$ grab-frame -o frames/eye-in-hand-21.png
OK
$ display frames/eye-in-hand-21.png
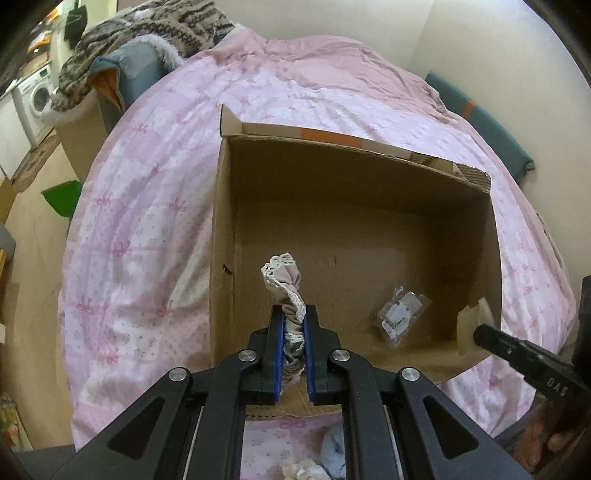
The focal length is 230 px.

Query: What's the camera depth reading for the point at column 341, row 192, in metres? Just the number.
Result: 0.220
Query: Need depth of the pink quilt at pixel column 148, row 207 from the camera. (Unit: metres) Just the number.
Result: 0.245
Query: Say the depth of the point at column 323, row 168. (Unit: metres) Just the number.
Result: 0.175
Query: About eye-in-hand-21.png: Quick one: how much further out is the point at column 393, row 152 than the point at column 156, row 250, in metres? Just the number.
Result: 0.100
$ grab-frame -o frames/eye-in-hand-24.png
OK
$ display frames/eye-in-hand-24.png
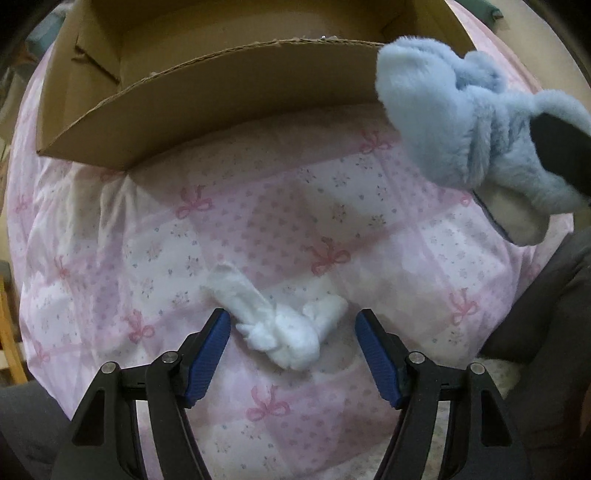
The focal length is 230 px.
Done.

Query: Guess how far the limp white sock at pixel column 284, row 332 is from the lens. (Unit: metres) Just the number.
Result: 0.104
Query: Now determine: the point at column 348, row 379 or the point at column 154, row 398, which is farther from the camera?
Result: point at column 348, row 379
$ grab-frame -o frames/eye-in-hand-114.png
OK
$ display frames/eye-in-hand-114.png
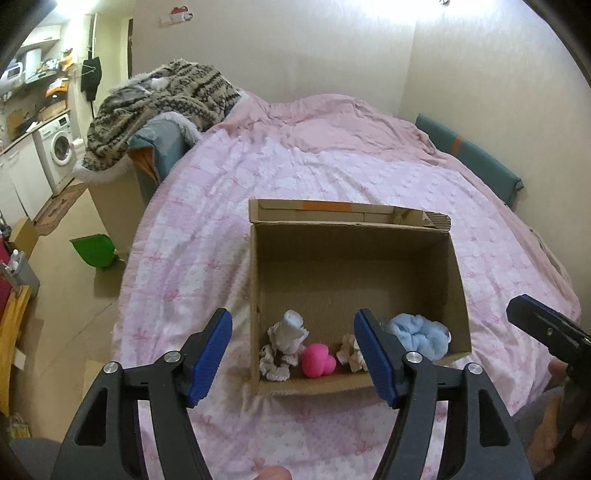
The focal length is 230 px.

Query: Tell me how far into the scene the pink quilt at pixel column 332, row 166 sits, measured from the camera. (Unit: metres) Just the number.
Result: 0.734
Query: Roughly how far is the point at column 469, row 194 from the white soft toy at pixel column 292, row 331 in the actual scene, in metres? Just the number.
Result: 0.948
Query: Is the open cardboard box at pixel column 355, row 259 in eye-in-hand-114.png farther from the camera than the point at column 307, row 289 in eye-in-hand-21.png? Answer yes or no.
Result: yes
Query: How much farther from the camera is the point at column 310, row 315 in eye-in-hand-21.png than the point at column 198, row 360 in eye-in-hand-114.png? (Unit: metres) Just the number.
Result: 0.036
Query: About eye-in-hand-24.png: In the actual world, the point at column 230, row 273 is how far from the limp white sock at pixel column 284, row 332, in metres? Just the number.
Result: 0.040
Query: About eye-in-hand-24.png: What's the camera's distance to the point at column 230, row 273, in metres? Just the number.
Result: 0.111
